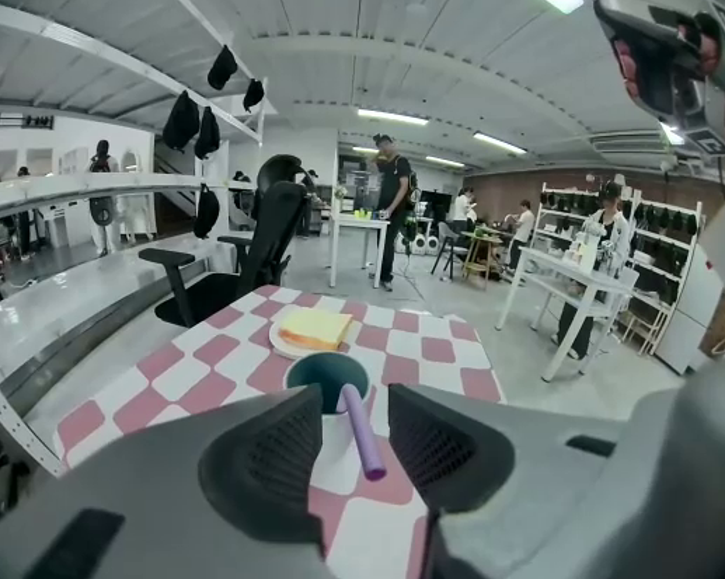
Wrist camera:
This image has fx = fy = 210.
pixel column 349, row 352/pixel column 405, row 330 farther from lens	Pixel column 405, row 330
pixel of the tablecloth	column 439, row 351
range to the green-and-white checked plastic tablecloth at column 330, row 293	Not found
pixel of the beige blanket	Not in this picture
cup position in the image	column 327, row 375
